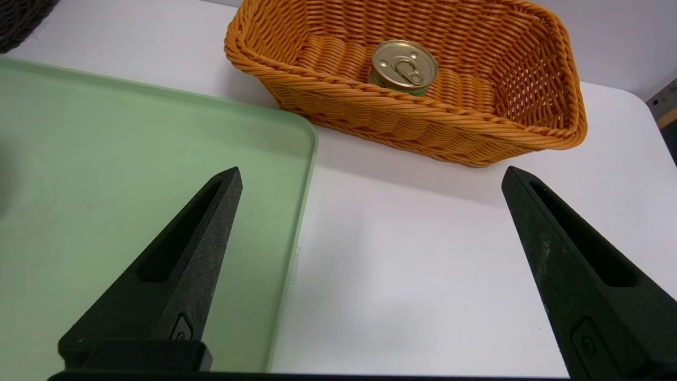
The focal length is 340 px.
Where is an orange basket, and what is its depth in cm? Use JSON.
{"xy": [494, 128], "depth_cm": 25.5}
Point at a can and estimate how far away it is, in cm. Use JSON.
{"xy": [403, 69], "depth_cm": 33.4}
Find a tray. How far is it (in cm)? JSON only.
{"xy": [116, 144], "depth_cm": 30.1}
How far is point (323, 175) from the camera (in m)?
0.317
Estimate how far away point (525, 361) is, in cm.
25.6
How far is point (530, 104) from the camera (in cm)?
33.1
